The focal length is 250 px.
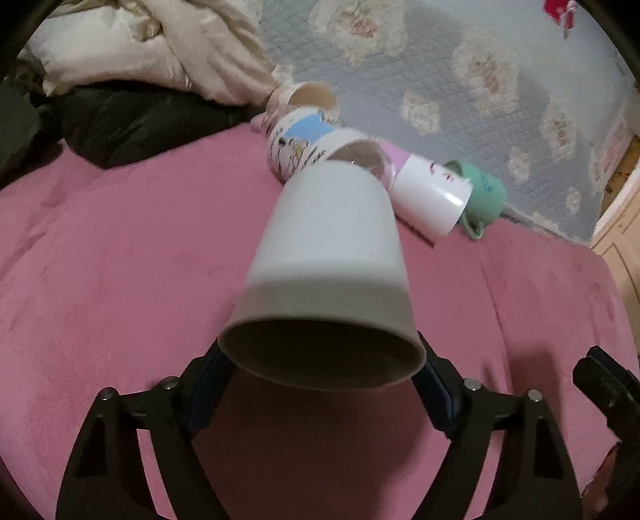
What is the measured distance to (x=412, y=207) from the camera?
0.221 m

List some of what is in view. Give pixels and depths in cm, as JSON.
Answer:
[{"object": "grey-white mug", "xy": [328, 256], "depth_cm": 8.0}]

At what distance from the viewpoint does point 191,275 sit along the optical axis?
0.460 ft

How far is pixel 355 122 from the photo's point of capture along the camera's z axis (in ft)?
1.271

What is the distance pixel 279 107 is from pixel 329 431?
34.0cm

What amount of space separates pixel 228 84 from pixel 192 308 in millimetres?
281

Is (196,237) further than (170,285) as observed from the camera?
Yes

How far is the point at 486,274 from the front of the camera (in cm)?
27.9

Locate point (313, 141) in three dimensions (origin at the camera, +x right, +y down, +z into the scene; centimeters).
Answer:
(-0.4, -9.5, 16.8)

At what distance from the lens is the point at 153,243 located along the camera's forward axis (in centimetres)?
14.4

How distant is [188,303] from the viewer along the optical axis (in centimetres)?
12.8

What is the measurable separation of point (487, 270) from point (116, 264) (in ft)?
1.321

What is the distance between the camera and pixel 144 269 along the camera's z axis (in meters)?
0.131

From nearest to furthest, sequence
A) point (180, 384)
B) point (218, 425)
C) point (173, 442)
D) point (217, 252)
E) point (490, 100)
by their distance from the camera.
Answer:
point (173, 442), point (180, 384), point (218, 425), point (217, 252), point (490, 100)

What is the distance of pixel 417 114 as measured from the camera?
1.246ft

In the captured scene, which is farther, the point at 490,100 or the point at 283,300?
the point at 490,100

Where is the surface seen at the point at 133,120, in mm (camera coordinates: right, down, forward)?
(-195, -155, 169)

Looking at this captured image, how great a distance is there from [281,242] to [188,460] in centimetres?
7.8
